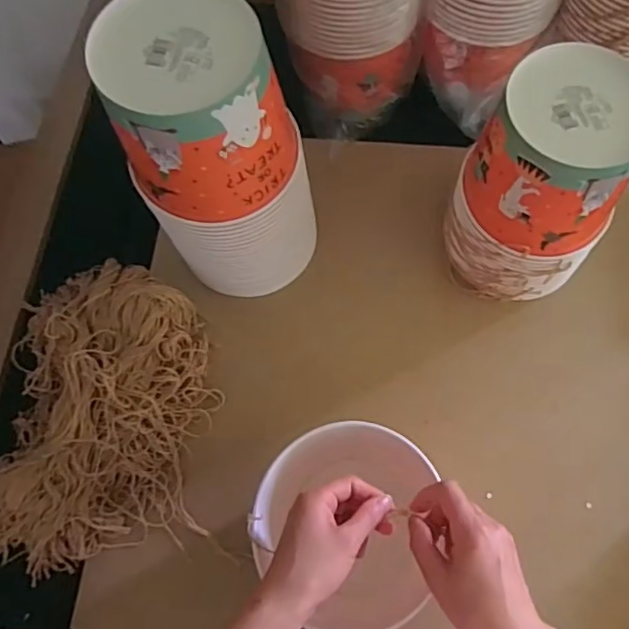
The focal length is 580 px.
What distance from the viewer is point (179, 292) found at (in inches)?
26.27

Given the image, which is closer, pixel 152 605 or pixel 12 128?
pixel 152 605

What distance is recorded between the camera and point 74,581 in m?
0.614

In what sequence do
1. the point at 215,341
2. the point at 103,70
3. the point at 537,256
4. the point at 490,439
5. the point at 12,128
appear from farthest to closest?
the point at 12,128 > the point at 215,341 > the point at 490,439 > the point at 537,256 > the point at 103,70

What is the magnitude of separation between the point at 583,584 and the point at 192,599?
15.34 inches

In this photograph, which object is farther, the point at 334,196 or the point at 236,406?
the point at 334,196

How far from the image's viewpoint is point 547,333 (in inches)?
25.04

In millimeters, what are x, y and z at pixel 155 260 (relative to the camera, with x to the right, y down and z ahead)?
(-189, -66, 719)

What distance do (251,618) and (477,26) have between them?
0.621 meters

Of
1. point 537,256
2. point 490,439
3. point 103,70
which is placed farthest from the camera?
point 490,439

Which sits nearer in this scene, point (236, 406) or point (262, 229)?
point (262, 229)

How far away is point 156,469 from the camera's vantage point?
62.2 centimetres

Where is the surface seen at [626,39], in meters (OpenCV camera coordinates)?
(0.354, -0.313, 0.622)

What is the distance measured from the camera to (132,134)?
450 mm

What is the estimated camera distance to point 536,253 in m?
0.552

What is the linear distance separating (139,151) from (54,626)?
472mm

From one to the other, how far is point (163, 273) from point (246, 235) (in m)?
0.179

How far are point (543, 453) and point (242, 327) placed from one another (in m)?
0.365

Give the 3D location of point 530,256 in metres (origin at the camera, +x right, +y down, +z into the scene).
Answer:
(0.216, -0.058, 0.559)

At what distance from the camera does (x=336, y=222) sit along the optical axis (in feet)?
2.372

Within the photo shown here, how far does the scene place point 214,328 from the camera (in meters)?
0.684

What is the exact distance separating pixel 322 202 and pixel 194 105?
321 mm

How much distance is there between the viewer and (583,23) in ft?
2.113
